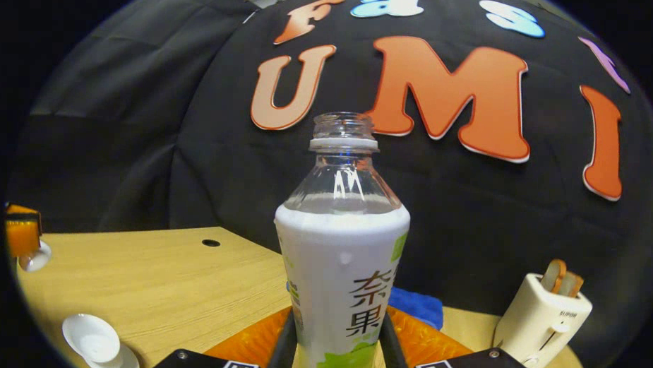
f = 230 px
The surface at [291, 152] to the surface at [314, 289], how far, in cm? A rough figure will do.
49 centimetres
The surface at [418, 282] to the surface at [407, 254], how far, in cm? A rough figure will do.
7 centimetres
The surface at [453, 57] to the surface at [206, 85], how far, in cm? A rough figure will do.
90 centimetres
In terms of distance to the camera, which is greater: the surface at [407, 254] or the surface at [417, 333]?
the surface at [407, 254]
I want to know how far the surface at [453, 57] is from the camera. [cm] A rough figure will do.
36 centimetres
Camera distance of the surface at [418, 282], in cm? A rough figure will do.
39 centimetres
